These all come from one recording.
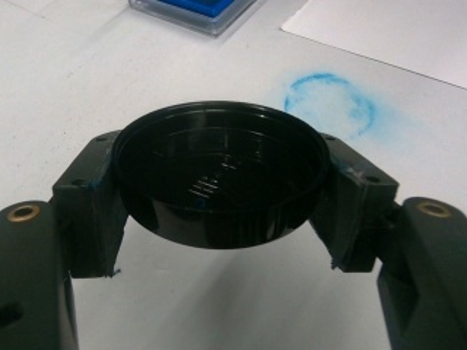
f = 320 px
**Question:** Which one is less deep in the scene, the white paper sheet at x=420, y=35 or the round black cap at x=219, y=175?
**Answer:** The round black cap, by the look of it.

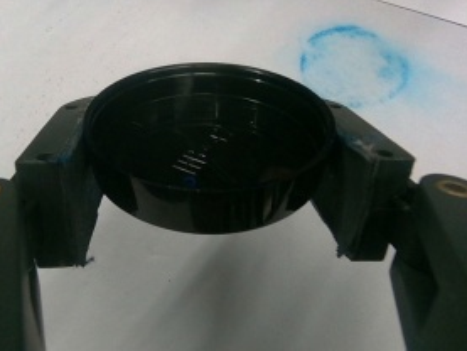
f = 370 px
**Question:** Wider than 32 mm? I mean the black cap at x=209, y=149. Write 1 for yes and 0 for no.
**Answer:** 1

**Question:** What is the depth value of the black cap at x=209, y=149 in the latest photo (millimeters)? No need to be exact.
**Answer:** Depth: 102 mm.

